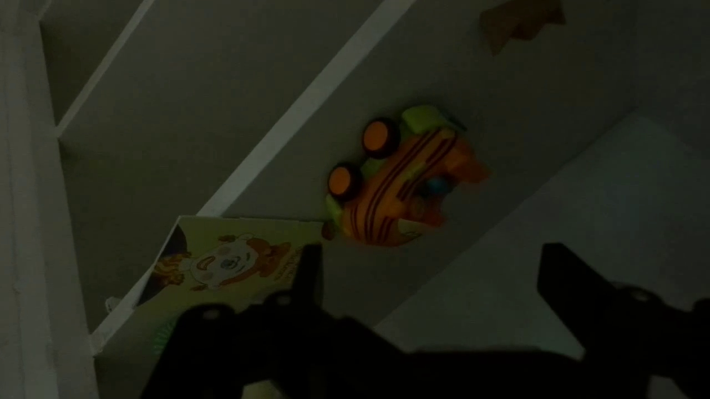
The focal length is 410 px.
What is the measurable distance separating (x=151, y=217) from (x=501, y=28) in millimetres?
550

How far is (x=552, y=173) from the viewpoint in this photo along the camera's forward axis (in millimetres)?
547

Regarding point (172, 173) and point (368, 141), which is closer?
point (368, 141)

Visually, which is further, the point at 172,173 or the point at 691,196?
the point at 172,173

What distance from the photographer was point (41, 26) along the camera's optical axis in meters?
0.619

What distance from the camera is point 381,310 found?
603mm

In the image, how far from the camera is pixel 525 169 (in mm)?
487

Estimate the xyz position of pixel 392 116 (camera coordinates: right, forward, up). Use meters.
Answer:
(0.025, 0.289, 0.061)

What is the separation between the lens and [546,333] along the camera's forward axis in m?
0.528

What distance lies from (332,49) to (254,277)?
0.345 m

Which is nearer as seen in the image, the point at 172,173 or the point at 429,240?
the point at 429,240

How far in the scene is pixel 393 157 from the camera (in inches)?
11.11

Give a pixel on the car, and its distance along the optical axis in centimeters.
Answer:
(397, 188), 28.0 centimeters

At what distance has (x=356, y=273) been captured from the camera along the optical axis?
0.458m

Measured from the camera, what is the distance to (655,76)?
416mm

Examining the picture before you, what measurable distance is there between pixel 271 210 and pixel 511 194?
344 millimetres

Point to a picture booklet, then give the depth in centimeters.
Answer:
(238,260), 32.1 centimeters

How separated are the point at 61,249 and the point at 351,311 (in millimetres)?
329

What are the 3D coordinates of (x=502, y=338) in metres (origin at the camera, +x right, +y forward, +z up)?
(0.198, 0.555, -0.185)

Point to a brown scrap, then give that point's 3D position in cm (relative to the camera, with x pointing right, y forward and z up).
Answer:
(521,21), at (11.1, 27.4, 12.2)
